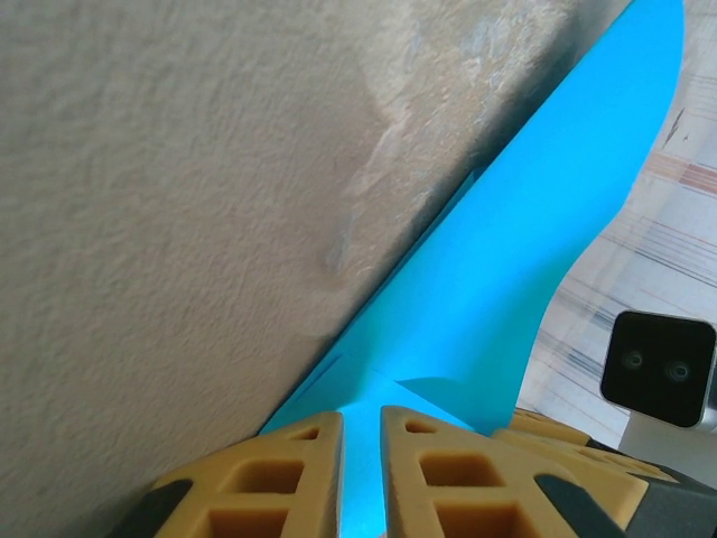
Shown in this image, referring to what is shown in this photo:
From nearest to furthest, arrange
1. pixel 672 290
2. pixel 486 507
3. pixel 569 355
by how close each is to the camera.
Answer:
pixel 486 507, pixel 672 290, pixel 569 355

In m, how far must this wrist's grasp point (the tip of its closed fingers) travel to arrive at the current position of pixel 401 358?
0.017

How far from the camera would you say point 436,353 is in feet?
0.348

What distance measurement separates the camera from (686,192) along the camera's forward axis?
0.562m

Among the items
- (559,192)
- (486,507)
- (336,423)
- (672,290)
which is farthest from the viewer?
(672,290)

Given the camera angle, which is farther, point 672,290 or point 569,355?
point 569,355

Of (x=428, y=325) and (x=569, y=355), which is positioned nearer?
(x=428, y=325)

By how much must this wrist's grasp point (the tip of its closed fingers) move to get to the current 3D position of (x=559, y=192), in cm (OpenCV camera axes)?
(4.9, -5.2, 1.2)

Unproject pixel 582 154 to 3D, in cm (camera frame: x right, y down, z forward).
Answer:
(5.4, -2.6, 10.2)

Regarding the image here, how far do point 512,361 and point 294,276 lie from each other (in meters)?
0.097

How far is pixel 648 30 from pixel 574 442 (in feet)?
0.434

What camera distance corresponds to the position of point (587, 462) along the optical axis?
11.4 cm

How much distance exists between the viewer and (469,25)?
0.066 meters

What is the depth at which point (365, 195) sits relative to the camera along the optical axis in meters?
0.068

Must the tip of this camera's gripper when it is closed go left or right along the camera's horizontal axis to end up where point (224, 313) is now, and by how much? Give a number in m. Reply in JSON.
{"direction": "left", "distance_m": 0.018}

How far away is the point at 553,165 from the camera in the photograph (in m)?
0.098

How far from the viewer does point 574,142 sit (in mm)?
99

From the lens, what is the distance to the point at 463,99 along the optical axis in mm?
75

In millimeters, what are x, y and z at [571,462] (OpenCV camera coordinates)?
(57, 52, 114)

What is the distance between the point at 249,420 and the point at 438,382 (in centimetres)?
5.6

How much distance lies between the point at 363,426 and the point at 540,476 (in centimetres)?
4.4

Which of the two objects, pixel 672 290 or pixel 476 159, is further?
pixel 672 290

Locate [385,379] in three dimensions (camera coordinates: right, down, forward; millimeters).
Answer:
(7, 25, 97)

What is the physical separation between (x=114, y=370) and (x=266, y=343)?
2.3cm

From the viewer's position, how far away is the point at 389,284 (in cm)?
8.4

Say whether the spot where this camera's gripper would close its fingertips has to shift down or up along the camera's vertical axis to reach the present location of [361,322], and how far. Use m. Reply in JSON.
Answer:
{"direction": "up", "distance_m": 0.024}

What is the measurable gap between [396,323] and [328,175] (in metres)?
0.041
